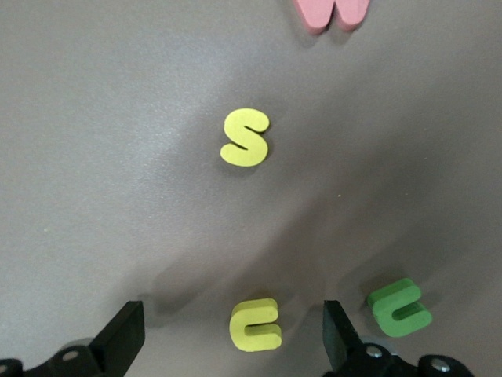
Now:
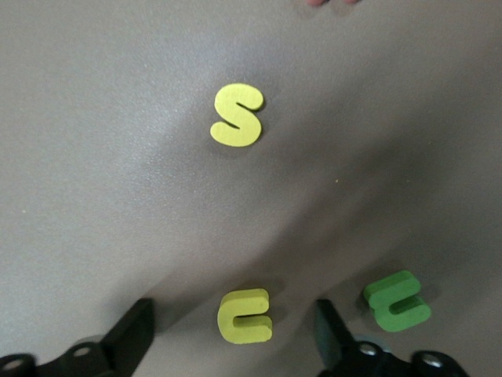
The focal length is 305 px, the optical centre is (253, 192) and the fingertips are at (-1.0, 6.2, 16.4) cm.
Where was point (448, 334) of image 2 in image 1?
[449, 338]
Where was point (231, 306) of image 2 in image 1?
[243, 315]
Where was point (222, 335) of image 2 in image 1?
[234, 343]
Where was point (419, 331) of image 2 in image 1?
[421, 336]
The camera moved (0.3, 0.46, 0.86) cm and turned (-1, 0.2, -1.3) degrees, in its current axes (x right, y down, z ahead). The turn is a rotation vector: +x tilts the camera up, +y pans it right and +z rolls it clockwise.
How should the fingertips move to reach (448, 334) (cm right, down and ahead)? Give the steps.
Match in image 1: (449, 338)
Lens distortion: small
Without the rotation = (449, 338) rotated by (1, -0.2, 1.3) degrees = (443, 336)
Shift in x = 443 − 448 = -5 px, too small to triangulate
Depth by eye ≈ 14.4 cm
Right of the camera = (x − centre x) × depth / focal length = (448 − 253) × 14.4 / 305 = 9.2 cm
Down from the camera = (y − centre y) × depth / focal length = (334 − 192) × 14.4 / 305 = 6.7 cm
From the fingertips = (right, down, depth) − fingertips = (9.2, 6.7, 14.4) − (-1.0, 6.2, 16.4) = (10.2, 0.5, -2.0) cm
Is that point where the fingertips would close? no
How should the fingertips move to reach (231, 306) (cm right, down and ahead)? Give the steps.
Match in image 1: (243, 315)
Lens distortion: small
Without the rotation = (243, 315) rotated by (1, -0.2, 1.3) degrees = (239, 309)
Shift in x = 239 − 231 = 8 px, too small to triangulate
Depth by eye ≈ 13.5 cm
Right of the camera = (x − centre x) × depth / focal length = (231 − 253) × 13.5 / 305 = -1.0 cm
Down from the camera = (y − centre y) × depth / focal length = (306 − 192) × 13.5 / 305 = 5.0 cm
From the fingertips = (right, down, depth) − fingertips = (-1.0, 5.0, 13.5) − (-1.0, 6.2, 16.4) = (0.0, -1.2, -2.9) cm
Is that point where the fingertips would close? maybe
